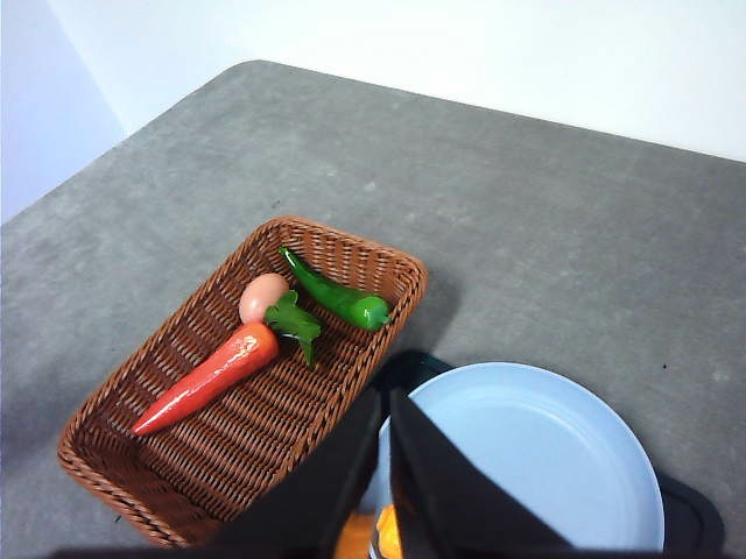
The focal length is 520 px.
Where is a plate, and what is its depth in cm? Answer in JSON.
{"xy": [532, 430], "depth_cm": 41.1}
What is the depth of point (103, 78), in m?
1.147
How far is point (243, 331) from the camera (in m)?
0.461
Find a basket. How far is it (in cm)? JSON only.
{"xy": [182, 480], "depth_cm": 42.5}
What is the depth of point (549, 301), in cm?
49.9
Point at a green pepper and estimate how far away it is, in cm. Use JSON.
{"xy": [361, 309], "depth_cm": 44.1}
